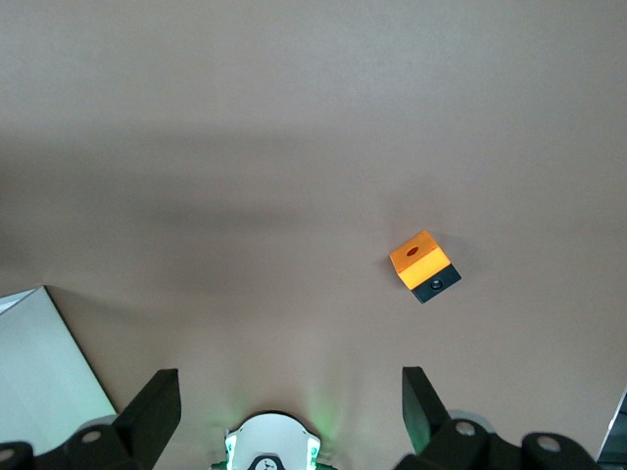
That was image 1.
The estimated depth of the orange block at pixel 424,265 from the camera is 54.5 cm.
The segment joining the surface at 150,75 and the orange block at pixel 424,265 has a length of 47.1 cm.
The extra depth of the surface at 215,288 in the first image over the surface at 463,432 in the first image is 54.1 cm.
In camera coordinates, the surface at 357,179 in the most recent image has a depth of 57.6 cm.
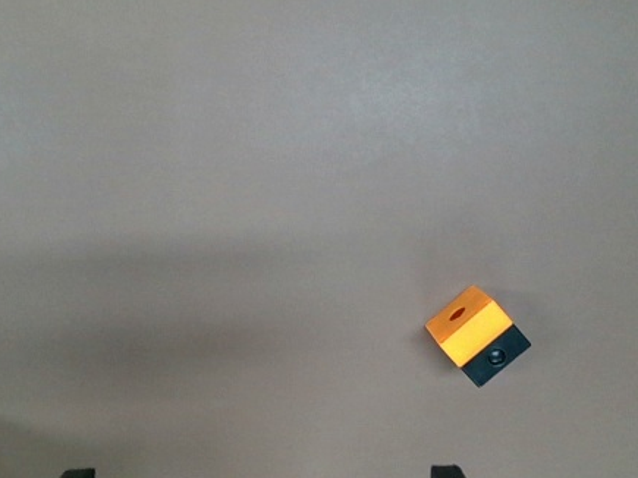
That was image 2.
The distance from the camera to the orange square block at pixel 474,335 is 57.6 cm.
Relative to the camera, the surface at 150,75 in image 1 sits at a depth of 52.6 cm.
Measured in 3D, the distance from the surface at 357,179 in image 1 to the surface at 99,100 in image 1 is 39.0 cm.
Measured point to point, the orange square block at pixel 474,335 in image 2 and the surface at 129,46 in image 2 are 46.6 cm apart.
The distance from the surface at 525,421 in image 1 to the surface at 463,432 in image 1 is 80.7 cm.
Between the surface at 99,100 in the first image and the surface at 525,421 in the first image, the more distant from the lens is the surface at 525,421 in the first image.
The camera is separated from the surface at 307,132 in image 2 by 61.6 cm.
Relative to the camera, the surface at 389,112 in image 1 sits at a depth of 54.1 cm.
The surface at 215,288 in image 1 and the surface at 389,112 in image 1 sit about 39.7 cm from each other.
